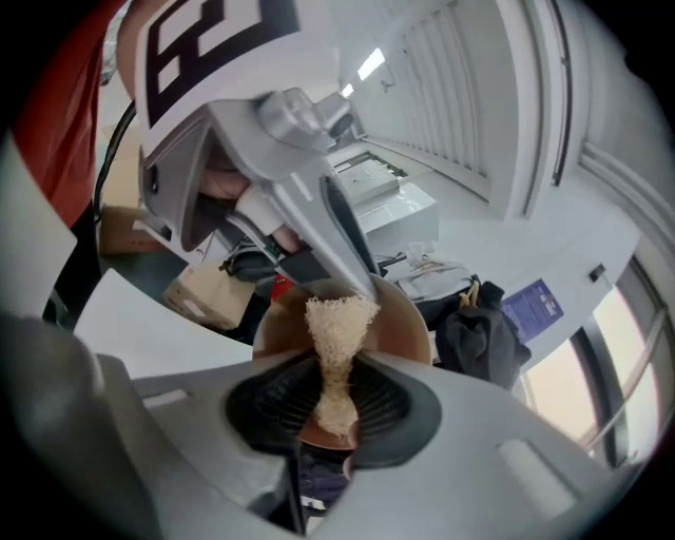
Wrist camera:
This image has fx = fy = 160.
Depth to the spot at <205, 288>, please. (Unit: m) Digits only.
0.685
I need to know which is nearer the camera, the spot at <390, 245> or the spot at <416, 252>.
spot at <416, 252>
does the spot at <236, 276> sit further than 2 m away from the lens
(yes/no)
No
Depth to the spot at <393, 184>, please. (Unit: m) Digits only.
1.269
Camera distance of the spot at <432, 201>? (Unit: m) Digits only.
0.992
How far is the spot at <339, 383> from me, looking through this camera? (Unit: m) Digits only.
0.093
